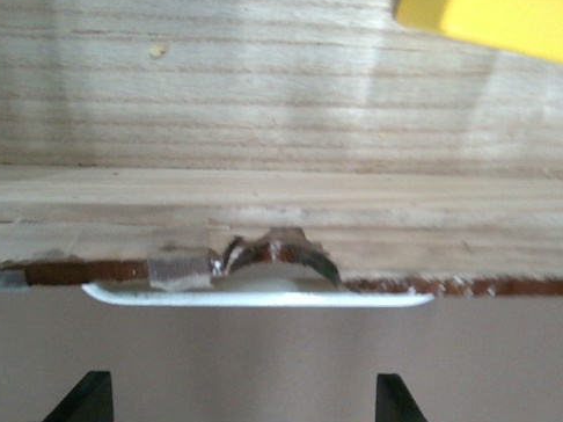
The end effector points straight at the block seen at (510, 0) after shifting 3.3 in to the right and 5.3 in up.
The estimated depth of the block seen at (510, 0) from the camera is 5.4 in.
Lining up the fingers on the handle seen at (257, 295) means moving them 0.2 in to the right and 1.4 in up.
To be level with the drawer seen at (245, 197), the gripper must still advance 1.1 in.
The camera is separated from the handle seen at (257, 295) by 7.2 in.
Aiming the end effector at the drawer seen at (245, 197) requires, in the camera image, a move up.
